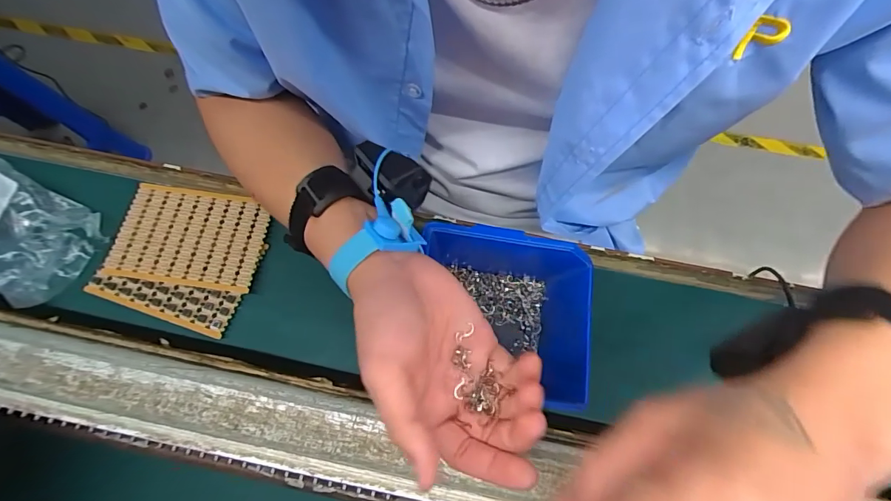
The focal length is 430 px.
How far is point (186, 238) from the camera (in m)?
0.381
